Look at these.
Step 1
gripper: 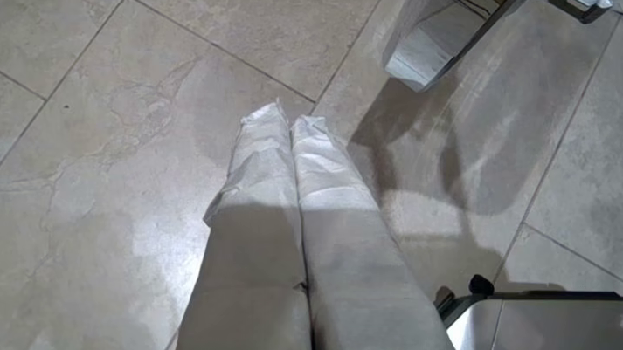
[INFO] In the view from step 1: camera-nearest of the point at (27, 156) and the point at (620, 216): point at (27, 156)
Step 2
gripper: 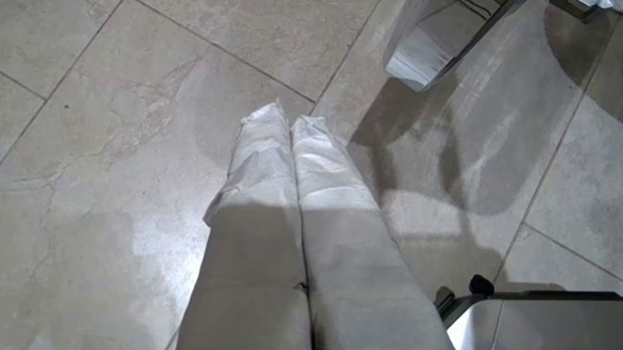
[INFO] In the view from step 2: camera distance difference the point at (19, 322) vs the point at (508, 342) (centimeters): 12.9
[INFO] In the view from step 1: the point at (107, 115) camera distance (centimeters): 78.0
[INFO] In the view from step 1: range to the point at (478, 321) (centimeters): 58.5
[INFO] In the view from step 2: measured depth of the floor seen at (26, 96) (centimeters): 76.6
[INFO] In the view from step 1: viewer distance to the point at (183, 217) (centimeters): 76.6
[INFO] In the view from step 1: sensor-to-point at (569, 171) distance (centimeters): 87.0
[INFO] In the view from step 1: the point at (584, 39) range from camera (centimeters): 92.0
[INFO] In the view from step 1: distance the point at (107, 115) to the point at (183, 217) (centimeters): 18.5
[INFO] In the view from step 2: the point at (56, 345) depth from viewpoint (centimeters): 70.0
